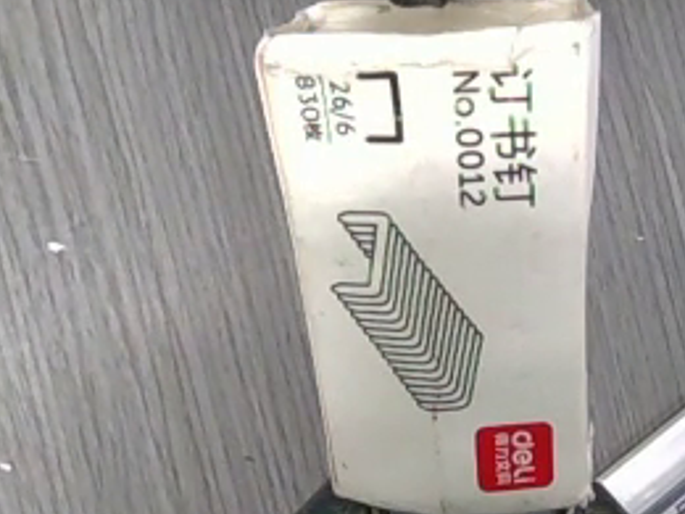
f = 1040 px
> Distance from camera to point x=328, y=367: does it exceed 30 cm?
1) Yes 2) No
2
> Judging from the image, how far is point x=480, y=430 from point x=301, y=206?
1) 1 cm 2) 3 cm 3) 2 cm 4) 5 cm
2
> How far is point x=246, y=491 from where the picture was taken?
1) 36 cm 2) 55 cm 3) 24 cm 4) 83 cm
3
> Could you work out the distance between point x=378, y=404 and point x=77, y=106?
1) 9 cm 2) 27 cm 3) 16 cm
3
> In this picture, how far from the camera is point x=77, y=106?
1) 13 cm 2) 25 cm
2
